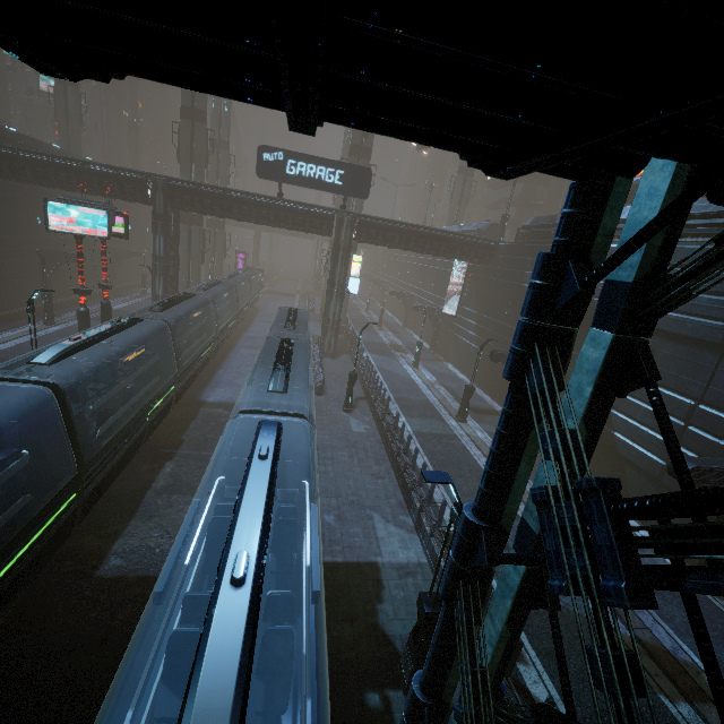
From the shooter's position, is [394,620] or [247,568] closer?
[247,568]

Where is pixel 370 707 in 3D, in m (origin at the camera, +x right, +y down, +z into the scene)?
(0.19, 7.60, 7.96)

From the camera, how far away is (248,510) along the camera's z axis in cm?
575

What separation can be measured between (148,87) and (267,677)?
337 feet

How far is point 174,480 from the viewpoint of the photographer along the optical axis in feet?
50.7

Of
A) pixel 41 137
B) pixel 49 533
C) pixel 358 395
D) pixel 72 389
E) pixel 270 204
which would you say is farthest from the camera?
pixel 41 137

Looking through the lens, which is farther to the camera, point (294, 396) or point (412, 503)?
point (412, 503)

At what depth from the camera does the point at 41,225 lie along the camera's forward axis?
32781mm

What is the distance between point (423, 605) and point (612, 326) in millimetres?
7022

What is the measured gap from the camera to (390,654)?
9086 mm

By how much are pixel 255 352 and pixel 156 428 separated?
17.0 metres

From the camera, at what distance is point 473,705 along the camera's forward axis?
3.86 meters

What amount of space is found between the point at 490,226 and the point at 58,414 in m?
35.5

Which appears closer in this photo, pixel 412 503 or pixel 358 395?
pixel 412 503

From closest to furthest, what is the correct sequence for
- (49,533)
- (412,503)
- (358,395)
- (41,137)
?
(49,533) → (412,503) → (358,395) → (41,137)

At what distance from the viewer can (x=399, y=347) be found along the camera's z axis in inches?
1581

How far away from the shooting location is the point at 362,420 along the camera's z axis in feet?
70.3

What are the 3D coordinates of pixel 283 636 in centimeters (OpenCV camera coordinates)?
(-109, 381, 502)

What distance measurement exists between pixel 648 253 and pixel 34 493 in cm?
1462

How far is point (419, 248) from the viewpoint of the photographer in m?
29.9

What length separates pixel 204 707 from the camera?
3.41m

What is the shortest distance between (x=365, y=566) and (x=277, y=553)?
18.4ft

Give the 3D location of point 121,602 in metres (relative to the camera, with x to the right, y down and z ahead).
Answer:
(-6.83, 6.83, 10.28)
